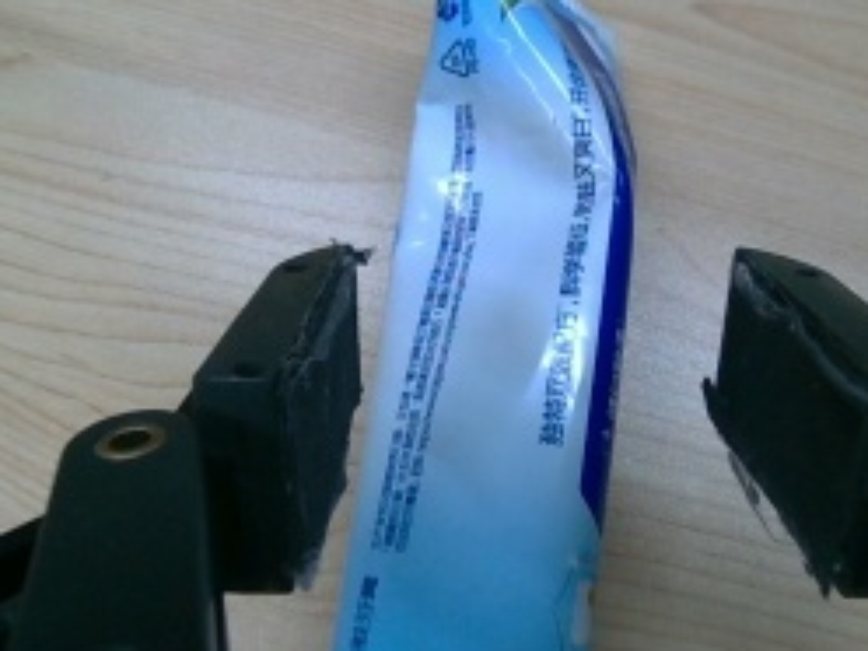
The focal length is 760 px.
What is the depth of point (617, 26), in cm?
18.5
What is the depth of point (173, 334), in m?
0.16
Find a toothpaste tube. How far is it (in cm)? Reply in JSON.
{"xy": [470, 568], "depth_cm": 11.1}
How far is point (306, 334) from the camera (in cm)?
8.3
